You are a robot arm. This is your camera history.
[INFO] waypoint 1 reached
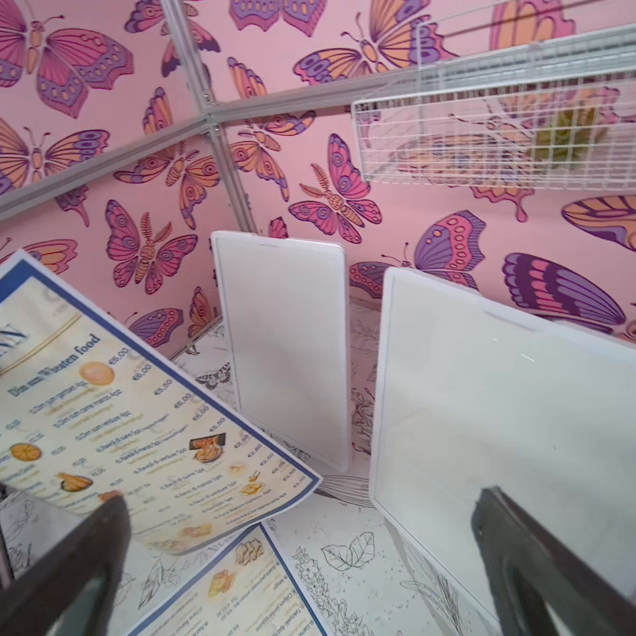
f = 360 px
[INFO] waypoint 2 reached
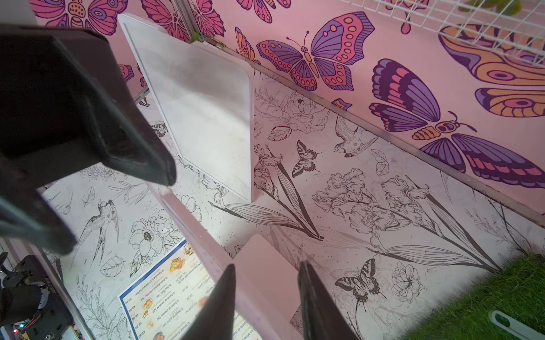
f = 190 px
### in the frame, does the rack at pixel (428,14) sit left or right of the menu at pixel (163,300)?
Right

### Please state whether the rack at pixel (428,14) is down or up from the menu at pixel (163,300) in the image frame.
Up

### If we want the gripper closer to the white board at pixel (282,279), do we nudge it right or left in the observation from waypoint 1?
Left

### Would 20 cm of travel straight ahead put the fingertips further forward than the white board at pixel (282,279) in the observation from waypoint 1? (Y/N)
N

